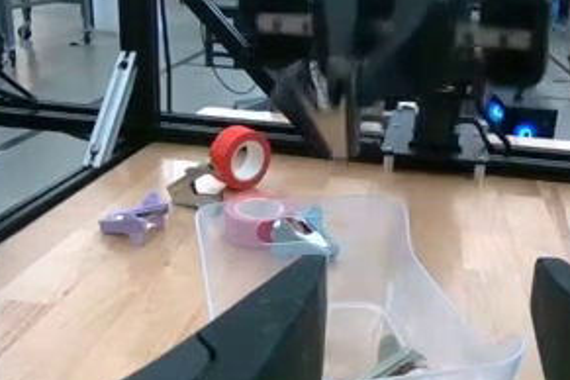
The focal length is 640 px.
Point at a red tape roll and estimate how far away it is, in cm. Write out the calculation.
Position in the image: (237, 149)
Endpoints: (210, 157), (269, 157)
Apparent size = 269 - 210 = 59 px
True size ≈ 6.3 cm
Depth = focal length * true size / apparent size = 640 * 6.3 / 59 = 68.3 cm
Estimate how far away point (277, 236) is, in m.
0.523
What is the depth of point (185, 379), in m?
0.065
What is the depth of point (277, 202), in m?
0.569
